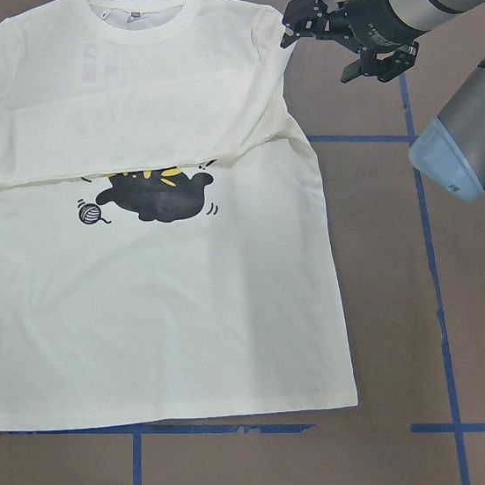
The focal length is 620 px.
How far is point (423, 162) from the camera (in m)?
0.565
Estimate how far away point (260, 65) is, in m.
0.932
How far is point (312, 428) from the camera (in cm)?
76.1
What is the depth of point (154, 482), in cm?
73.8
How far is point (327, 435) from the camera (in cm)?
75.9
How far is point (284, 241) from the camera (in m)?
0.841
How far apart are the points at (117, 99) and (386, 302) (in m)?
0.476
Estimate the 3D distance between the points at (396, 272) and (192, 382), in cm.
31.4
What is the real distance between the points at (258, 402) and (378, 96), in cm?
49.2
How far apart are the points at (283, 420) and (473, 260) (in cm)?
34.2
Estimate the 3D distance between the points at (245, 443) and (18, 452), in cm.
27.7
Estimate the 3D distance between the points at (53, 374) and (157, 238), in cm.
22.5
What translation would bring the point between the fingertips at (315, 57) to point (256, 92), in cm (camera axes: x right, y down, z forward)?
-5.1, 1.7, 13.6
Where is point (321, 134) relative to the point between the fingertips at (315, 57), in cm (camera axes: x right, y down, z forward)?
4.5, 7.8, 13.7
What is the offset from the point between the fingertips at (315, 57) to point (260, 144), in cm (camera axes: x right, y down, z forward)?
-4.7, 9.4, 12.9
